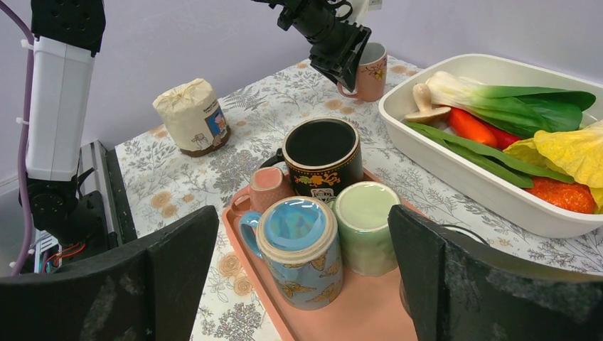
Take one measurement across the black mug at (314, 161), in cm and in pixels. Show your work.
True span ≈ 9.3 cm
Opposite edges: (289, 170), (360, 147)
Span in pixels = sqrt((360 - 289)^2 + (170 - 147)^2) = 75 px
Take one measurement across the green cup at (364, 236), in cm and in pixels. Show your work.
True span ≈ 11.6 cm
Opposite edges: (362, 275), (367, 181)
Span in pixels = sqrt((367 - 362)^2 + (275 - 181)^2) = 94 px
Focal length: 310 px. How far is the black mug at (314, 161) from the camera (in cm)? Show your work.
Depth = focal length * true span / span in pixels = 310 * 9.3 / 75 = 38.4 cm
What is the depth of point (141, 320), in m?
0.08
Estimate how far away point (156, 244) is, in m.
0.09
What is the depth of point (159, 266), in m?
0.09
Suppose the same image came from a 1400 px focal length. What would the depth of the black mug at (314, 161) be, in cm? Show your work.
Depth = focal length * true span / span in pixels = 1400 * 9.3 / 75 = 173.6 cm
